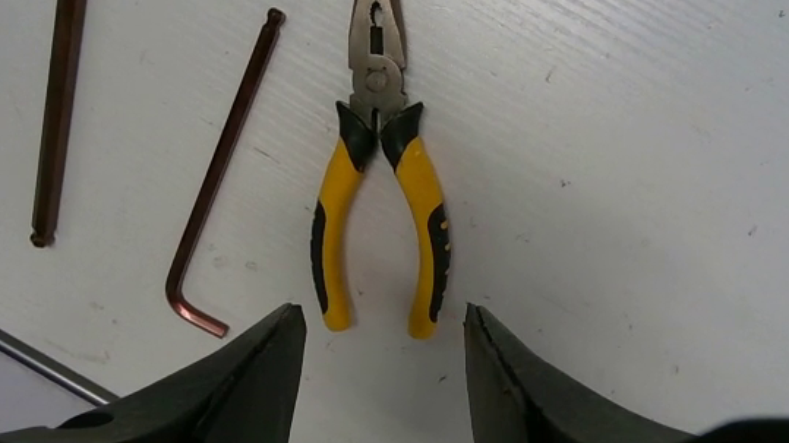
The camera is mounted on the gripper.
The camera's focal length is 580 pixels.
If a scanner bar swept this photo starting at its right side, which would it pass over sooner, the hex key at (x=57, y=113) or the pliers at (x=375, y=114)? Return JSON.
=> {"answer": "the pliers"}
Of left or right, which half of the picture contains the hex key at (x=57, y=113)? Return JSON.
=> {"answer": "left"}
